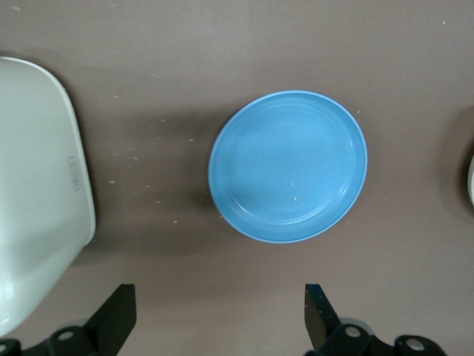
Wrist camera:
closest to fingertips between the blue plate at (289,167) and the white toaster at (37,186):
the white toaster
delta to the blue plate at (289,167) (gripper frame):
75 mm right / 62 mm up / 217 mm forward
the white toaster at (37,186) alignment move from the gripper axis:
165 mm left / 50 mm up
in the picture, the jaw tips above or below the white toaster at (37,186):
below
